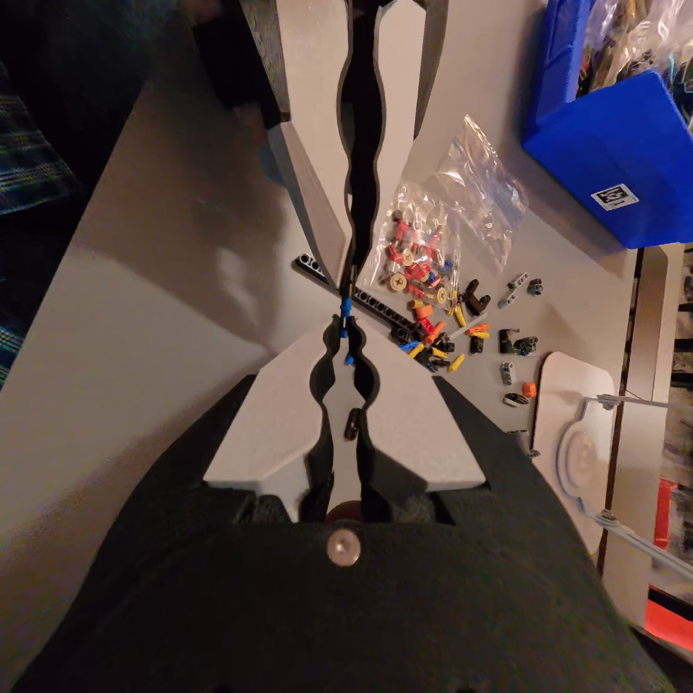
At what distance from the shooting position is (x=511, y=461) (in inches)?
2.69

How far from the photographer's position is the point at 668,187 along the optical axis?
0.982ft

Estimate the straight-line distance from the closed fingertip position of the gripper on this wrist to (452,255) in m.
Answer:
0.144

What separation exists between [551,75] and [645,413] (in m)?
0.472

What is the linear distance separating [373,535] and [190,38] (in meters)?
0.254

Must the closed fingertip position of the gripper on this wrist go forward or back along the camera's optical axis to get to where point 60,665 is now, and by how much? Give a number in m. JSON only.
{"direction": "back", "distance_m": 0.112}

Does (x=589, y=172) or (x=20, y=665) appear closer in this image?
(x=20, y=665)

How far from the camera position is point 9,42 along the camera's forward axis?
19.8 cm

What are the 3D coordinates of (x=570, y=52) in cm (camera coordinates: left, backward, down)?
(-20.0, -26.0, -26.3)

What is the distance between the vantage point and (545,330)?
0.323 meters

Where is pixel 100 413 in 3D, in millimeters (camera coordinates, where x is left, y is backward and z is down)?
(121, -143, 33)

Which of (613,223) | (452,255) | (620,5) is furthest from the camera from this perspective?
(613,223)

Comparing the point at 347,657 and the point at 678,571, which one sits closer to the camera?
the point at 347,657

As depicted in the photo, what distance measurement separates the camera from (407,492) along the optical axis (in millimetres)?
67

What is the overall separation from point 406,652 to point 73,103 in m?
0.379

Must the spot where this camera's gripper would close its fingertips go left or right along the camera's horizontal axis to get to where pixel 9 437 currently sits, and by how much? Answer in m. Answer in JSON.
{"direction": "left", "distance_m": 0.149}

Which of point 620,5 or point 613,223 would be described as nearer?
point 620,5

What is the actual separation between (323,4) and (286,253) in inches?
4.51

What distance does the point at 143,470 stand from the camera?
151 mm

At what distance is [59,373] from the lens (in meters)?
0.137

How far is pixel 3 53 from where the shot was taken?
0.198 m

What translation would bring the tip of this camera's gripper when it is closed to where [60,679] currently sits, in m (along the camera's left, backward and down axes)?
(0.039, 0.114, 0.059)

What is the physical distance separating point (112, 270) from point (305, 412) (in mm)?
138

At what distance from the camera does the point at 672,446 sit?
2.534 m

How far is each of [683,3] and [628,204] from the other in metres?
0.161

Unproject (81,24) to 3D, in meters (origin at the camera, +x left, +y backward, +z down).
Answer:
(0.197, -0.216, -0.239)

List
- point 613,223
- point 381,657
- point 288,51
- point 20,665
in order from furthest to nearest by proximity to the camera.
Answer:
point 613,223
point 20,665
point 288,51
point 381,657
